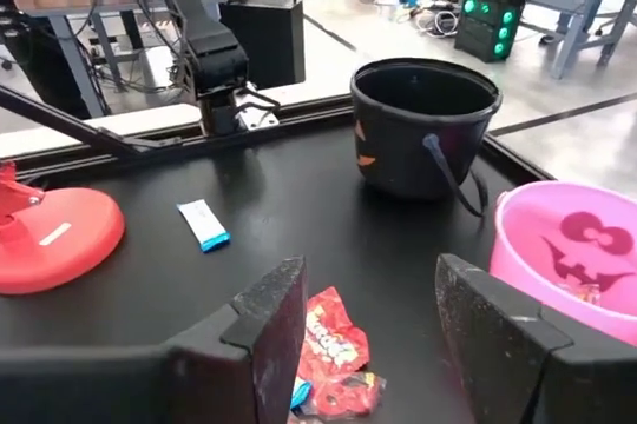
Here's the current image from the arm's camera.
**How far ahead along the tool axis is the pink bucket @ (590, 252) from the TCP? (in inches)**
8.9 inches

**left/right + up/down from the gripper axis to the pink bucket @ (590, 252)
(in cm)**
22.7 centimeters to the right, then 10.7 centimeters down

